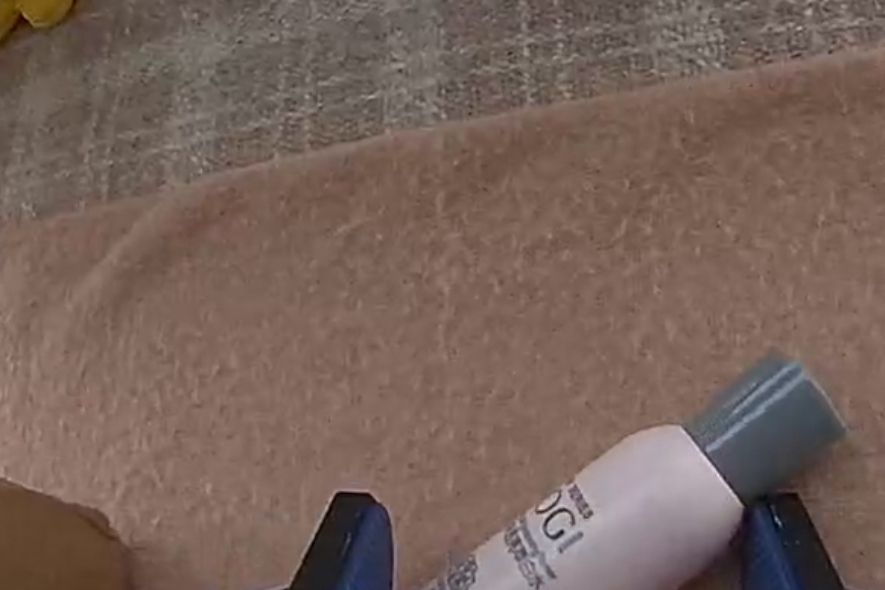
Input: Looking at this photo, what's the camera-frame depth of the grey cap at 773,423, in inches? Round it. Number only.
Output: 5
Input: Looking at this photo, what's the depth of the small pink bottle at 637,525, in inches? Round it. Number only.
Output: 4
